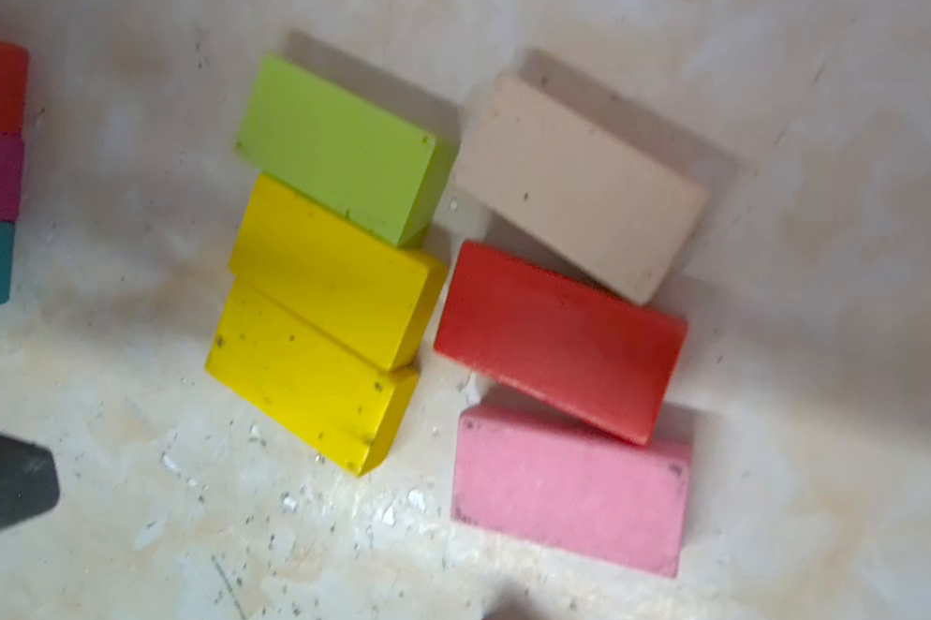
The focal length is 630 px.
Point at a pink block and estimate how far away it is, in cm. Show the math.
Position in the image: (547, 483)
Opposite edges: (455, 467), (685, 512)
Size in pixels = sqrt((685 - 455)^2 + (512 - 467)^2) = 234 px
Real size ≈ 6.1 cm
Distance = focal length * real size / size in pixels = 630 * 6.1 / 234 = 16.4 cm
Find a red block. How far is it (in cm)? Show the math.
Position in the image: (566, 343)
Opposite edges: (446, 301), (667, 384)
Size in pixels = sqrt((667 - 446)^2 + (384 - 301)^2) = 236 px
Real size ≈ 6.1 cm
Distance = focal length * real size / size in pixels = 630 * 6.1 / 236 = 16.3 cm
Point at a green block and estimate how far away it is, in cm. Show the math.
Position in the image: (322, 140)
Opposite edges: (248, 107), (436, 201)
Size in pixels = sqrt((436 - 248)^2 + (201 - 107)^2) = 210 px
Real size ≈ 6.2 cm
Distance = focal length * real size / size in pixels = 630 * 6.2 / 210 = 18.6 cm
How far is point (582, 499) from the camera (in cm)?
16.2
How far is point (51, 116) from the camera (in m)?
0.228
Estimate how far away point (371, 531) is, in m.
0.199
